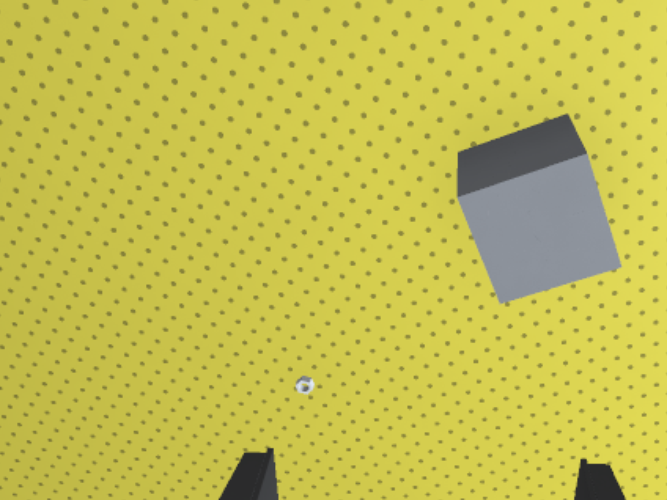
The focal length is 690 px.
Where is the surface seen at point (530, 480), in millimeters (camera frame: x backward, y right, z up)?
(-449, 133, -154)

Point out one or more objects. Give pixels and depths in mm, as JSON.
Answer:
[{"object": "nut", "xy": [302, 387], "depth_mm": 439}, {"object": "block", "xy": [535, 209], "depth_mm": 296}]

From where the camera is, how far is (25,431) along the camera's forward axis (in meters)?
0.49

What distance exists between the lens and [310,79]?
0.35 m

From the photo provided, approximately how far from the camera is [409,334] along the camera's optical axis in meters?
0.41

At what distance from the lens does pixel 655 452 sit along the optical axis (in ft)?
1.39

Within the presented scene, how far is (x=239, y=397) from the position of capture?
17.84 inches

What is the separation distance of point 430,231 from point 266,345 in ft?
0.42

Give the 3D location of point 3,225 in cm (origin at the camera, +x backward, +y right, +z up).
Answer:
(-41.9, -18.4, 1.4)

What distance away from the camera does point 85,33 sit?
1.171 ft

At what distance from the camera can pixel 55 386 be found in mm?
472

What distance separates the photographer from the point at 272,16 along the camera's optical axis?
336 mm
